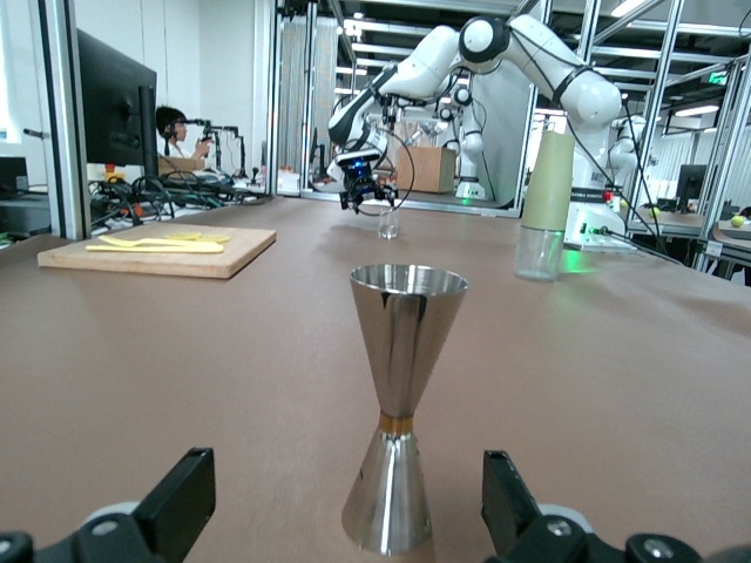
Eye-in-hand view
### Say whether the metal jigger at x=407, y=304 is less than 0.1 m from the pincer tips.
Yes

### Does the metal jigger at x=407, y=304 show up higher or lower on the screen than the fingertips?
Higher

